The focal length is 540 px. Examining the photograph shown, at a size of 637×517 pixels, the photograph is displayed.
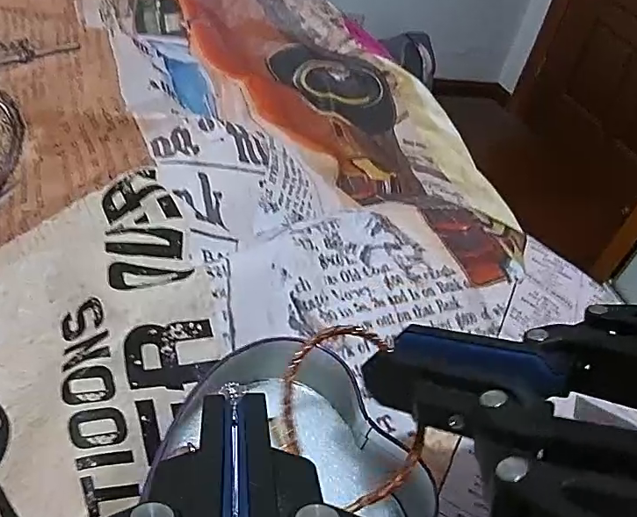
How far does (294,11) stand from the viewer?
25.08 inches

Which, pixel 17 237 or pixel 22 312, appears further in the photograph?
pixel 17 237

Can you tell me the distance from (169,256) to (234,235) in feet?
0.176

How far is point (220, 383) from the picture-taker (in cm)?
19.7

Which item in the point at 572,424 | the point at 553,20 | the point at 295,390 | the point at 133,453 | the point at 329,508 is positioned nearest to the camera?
the point at 329,508

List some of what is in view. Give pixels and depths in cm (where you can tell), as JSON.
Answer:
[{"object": "bracelet", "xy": [399, 465]}, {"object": "small silver ring", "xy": [234, 388]}, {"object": "bedspread", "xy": [61, 254], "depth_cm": 24.8}]

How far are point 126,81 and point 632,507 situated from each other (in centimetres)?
45.1

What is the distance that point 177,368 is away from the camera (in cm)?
21.9

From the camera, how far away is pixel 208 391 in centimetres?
19.1

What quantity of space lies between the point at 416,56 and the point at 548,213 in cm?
66.1

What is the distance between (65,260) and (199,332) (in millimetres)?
79

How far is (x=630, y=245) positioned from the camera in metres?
1.164

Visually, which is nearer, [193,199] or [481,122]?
[193,199]

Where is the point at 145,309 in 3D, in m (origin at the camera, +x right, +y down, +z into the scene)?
(-0.074, 0.022, 0.222)

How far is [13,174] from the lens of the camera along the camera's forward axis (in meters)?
0.358

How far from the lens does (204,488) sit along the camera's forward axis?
8.9cm

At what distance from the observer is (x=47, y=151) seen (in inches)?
14.50

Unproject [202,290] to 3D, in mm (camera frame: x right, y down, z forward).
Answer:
(-52, 14, 240)
